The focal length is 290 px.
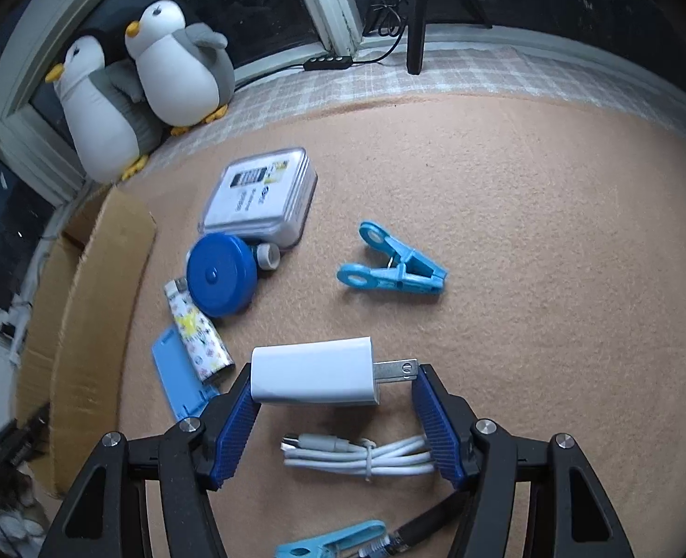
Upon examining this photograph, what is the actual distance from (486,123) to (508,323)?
0.527 ft

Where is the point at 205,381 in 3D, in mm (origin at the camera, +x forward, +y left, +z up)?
(138, 76, -56)

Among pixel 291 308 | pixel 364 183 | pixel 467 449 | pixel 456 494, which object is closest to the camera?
pixel 467 449

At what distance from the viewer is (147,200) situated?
27.2 cm

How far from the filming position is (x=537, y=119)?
0.174 meters

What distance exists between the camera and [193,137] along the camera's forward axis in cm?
31.6

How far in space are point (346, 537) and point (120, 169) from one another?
0.519m

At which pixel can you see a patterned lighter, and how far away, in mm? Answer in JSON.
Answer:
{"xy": [198, 329], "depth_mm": 154}

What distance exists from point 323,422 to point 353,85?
0.304 meters

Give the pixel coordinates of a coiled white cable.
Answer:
(359, 455)

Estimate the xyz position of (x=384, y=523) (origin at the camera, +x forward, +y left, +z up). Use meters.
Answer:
(0.094, -0.020, -0.110)

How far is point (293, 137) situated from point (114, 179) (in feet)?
1.158

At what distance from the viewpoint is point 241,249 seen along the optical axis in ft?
0.498

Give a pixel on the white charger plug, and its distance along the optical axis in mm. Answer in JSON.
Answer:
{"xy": [312, 376], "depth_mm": 97}

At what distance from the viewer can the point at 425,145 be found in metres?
0.185

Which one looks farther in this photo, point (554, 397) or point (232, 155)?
point (232, 155)

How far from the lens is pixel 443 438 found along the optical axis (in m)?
0.075

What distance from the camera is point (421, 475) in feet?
0.334

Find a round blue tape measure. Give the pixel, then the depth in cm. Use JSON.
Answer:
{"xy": [222, 274], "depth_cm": 15.3}

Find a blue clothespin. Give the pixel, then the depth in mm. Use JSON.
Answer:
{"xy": [392, 268], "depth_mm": 134}

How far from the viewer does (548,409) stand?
97 millimetres

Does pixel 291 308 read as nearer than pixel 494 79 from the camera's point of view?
Yes

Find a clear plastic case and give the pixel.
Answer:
(261, 194)
